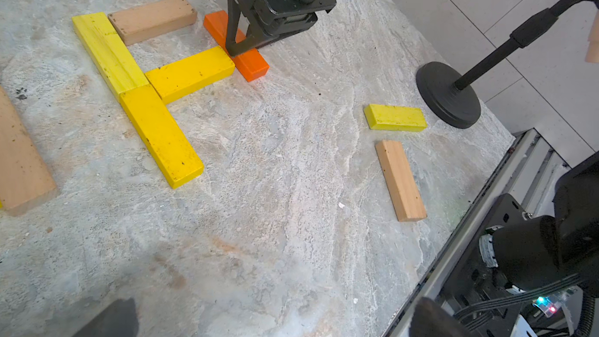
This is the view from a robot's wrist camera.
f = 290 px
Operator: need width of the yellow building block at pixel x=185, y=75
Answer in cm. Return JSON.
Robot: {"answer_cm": 3.3}
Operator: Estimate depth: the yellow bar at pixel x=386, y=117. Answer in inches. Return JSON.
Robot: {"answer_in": 14.5}
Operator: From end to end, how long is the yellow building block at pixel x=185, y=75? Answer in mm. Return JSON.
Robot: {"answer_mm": 85}
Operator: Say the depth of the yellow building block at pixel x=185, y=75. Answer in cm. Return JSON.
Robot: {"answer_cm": 28.2}
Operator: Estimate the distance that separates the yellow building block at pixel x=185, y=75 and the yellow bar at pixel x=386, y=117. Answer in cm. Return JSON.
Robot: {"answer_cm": 24.8}
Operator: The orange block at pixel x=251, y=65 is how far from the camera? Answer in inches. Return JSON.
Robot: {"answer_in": 12.7}
